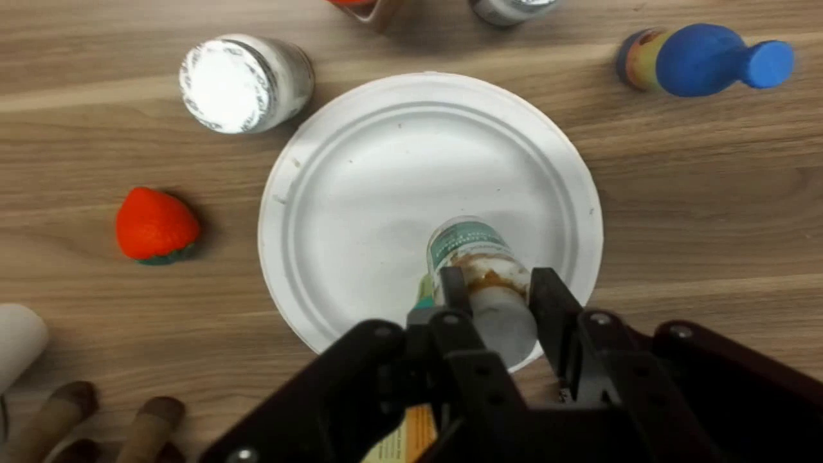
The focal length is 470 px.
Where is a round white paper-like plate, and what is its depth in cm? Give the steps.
Location: (398, 164)
Edges: (257, 232), (589, 171)
Span in pixels = √((589 − 257)² + (232 − 171)²) = 338 px
Actual span ≈ 20.8 cm
Depth = focal length × actual span / span in pixels = 470 × 20.8 / 338 = 28.9 cm
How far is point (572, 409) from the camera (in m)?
0.096
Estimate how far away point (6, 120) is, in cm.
29.7
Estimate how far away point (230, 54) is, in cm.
20.2
